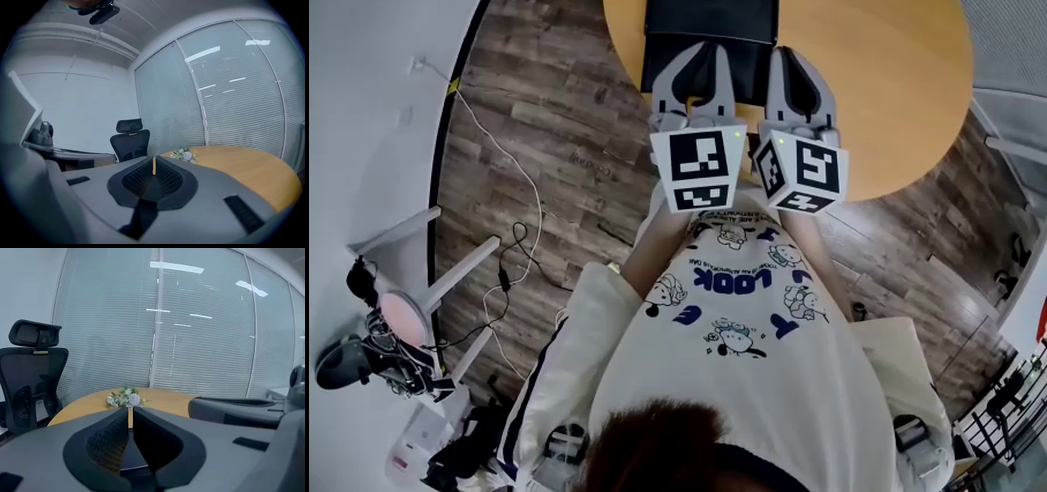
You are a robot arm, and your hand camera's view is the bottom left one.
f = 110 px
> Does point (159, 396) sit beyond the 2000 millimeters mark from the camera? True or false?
False.
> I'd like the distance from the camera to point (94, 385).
Roughly 934 millimeters.
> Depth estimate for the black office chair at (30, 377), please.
I'd say 445 millimeters.
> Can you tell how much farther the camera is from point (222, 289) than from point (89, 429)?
800 millimeters, approximately.
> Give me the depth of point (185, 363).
962 millimeters or so.
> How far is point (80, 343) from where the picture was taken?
848 millimeters.
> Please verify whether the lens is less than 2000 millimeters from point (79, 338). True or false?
True.
